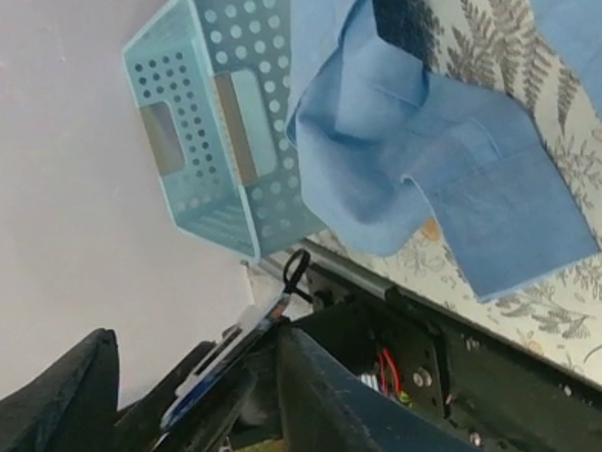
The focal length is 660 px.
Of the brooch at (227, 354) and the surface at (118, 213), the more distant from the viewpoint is the surface at (118, 213).
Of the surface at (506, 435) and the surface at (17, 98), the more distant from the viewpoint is the surface at (17, 98).
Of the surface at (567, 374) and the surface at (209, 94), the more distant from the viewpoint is the surface at (209, 94).
